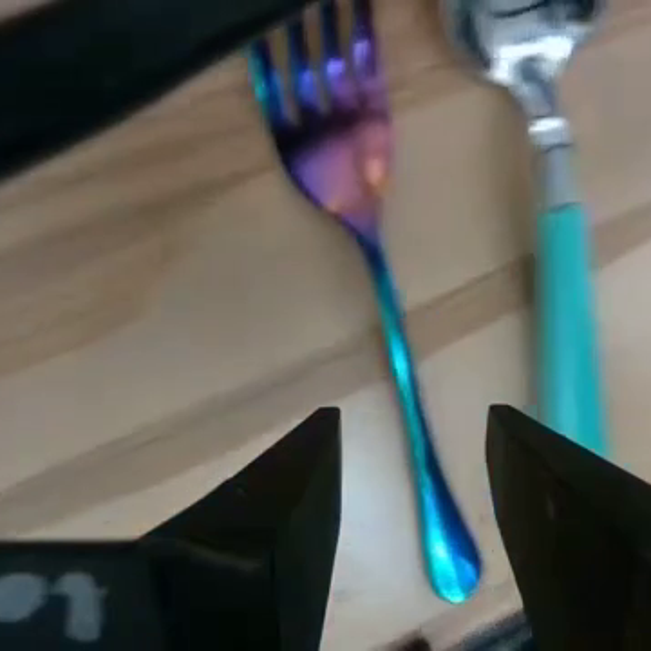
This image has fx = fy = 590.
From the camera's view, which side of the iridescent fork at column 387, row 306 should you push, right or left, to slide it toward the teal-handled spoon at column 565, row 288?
Left.
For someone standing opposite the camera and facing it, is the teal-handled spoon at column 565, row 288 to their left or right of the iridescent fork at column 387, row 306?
Left.
